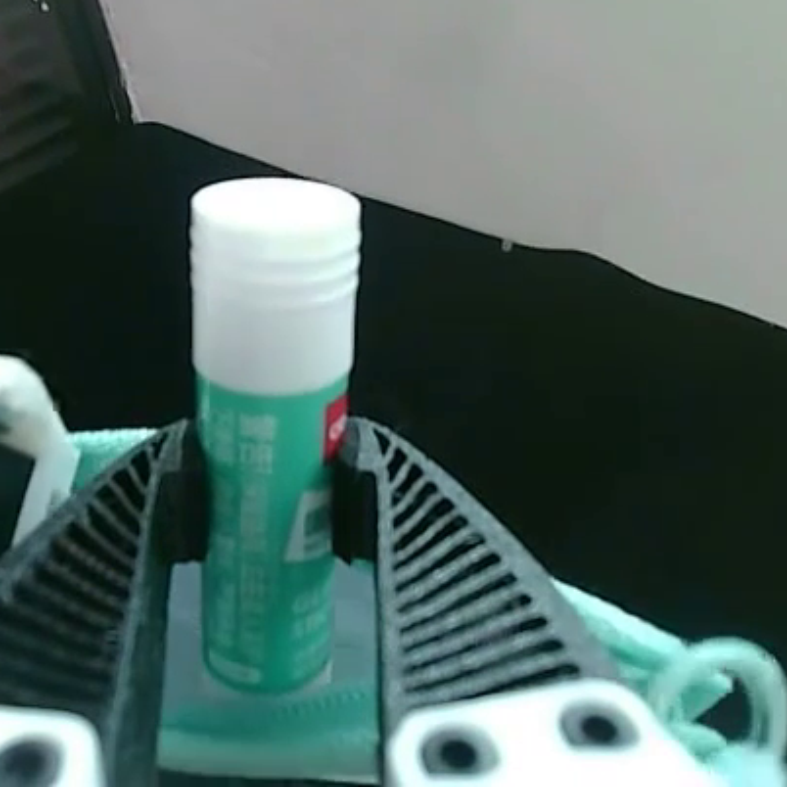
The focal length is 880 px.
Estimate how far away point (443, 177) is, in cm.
55.2
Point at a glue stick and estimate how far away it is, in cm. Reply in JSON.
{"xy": [275, 239], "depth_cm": 10.9}
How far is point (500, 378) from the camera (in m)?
0.424
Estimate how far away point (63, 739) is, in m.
0.074
